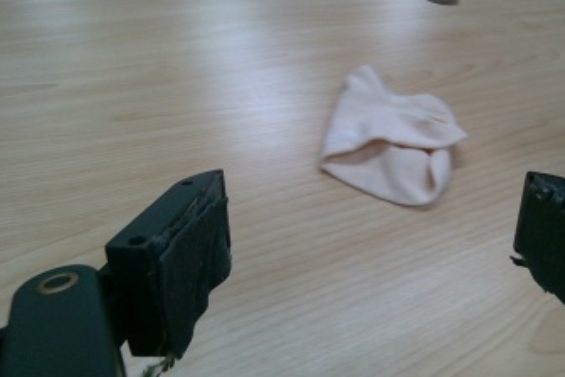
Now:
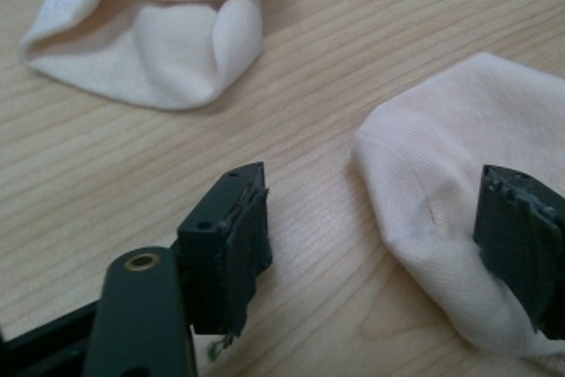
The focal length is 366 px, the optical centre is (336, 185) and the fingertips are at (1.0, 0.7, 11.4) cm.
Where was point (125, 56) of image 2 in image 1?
[374, 170]
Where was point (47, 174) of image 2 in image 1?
[337, 227]
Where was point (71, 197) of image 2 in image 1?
[352, 242]
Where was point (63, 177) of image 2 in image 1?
[346, 230]
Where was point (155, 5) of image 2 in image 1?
[396, 147]
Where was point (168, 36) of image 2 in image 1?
[404, 164]
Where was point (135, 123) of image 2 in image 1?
[381, 208]
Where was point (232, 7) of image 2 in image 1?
[442, 154]
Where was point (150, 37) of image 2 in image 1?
[394, 163]
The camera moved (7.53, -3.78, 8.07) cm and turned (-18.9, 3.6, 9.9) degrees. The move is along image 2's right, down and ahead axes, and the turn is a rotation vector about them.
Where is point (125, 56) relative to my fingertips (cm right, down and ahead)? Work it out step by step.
In image 1: (374, 170)
Lens distortion: small
Without the rotation = (374, 170) rotated by (18.9, -3.6, -9.9) degrees = (338, 39)
Shift in x = 338 - 125 = 213 px
Pixels from centre = 338 - 336 = 2 px
Depth = (focal length × move right - pixels from centre × move ahead) / shift = (366 × 7.53 - 2 × 8.07) / 213 = (2755.98 - 16.14) / 213 = 2739.84 / 213 = 12.9 cm
Right of the camera = (x - centre x) × depth / focal length = (125 - 336) × 12.9 / 366 = -7.4 cm
Down from the camera = (y - centre y) × depth / focal length = (56 - 185) × 12.9 / 366 = -4.5 cm
From the fingertips = (right, down, depth) - fingertips = (-7.4, -4.5, 12.9) - (1.0, 0.7, 11.4) = (-8.4, -5.2, 1.5) cm
Between the fingers? no
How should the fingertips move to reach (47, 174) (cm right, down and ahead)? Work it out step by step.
In image 1: (337, 227)
Lens distortion: small
Without the rotation = (337, 227) rotated by (18.9, -3.6, -9.9) degrees = (310, 107)
Shift in x = 310 - 47 = 263 px
Pixels from centre = 310 - 336 = -26 px
Depth = (focal length × move right - pixels from centre × move ahead) / shift = (366 × 7.53 - (-26) × 8.07) / 263 = (2755.98 - (-209.82)) / 263 = 2965.8 / 263 = 11.3 cm
Right of the camera = (x - centre x) × depth / focal length = (47 - 336) × 11.3 / 366 = -8.9 cm
Down from the camera = (y - centre y) × depth / focal length = (174 - 185) × 11.3 / 366 = -0.3 cm
From the fingertips = (right, down, depth) - fingertips = (-8.9, -0.3, 11.3) - (1.0, 0.7, 11.4) = (-9.9, -1.0, -0.1) cm
Between the fingers? no
